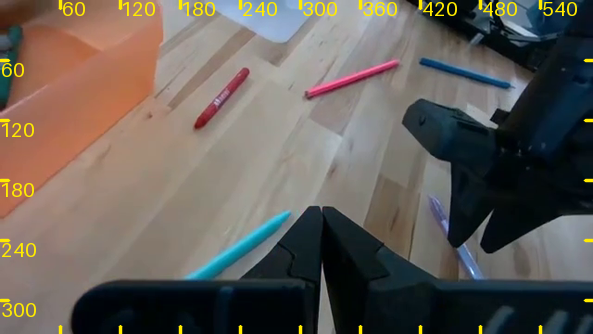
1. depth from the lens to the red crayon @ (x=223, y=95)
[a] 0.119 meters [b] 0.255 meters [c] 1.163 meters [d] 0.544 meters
[b]
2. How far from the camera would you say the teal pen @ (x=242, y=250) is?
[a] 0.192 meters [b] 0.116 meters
[a]
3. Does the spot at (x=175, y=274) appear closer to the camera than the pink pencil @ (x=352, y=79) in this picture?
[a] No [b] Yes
[b]
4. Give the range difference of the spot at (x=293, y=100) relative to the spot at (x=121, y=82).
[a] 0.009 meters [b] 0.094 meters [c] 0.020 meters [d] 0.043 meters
[b]
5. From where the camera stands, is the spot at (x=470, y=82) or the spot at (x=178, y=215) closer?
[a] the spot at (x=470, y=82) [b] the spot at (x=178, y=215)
[b]
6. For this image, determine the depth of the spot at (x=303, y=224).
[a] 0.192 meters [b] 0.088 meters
[b]
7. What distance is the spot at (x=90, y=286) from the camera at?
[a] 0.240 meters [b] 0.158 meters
[b]
